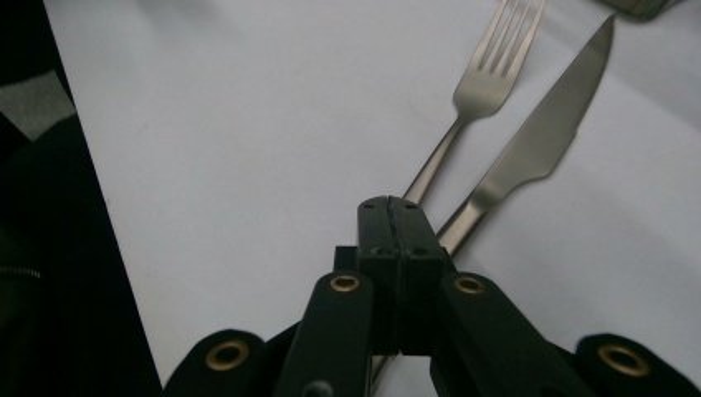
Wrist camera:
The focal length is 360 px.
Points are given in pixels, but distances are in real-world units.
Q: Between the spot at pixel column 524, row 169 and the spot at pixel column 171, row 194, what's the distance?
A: 6.3 inches.
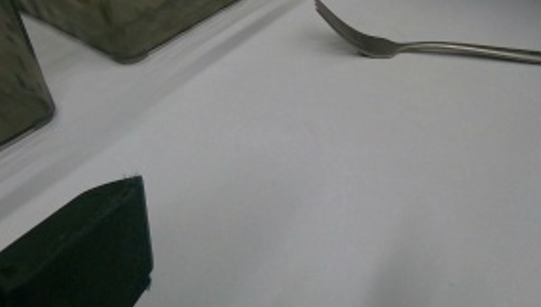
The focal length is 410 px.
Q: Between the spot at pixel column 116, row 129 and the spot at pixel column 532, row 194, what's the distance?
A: 7.9 inches.
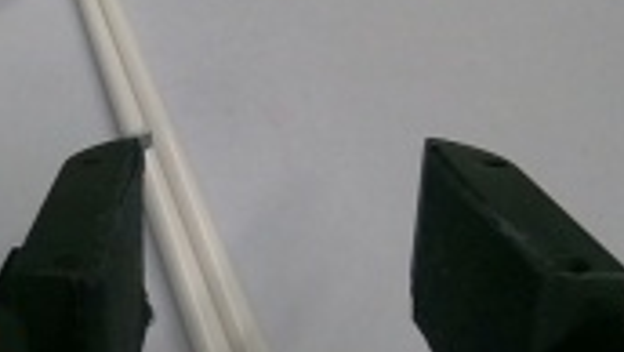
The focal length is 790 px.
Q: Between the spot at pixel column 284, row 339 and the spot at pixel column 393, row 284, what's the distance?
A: 1.1 inches.
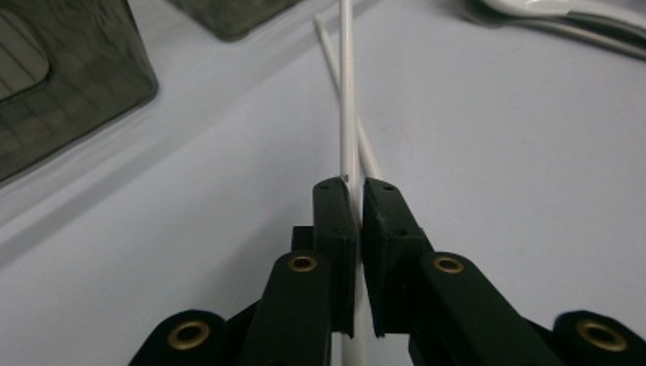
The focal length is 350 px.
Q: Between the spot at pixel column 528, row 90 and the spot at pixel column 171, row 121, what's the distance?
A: 7.2 inches.
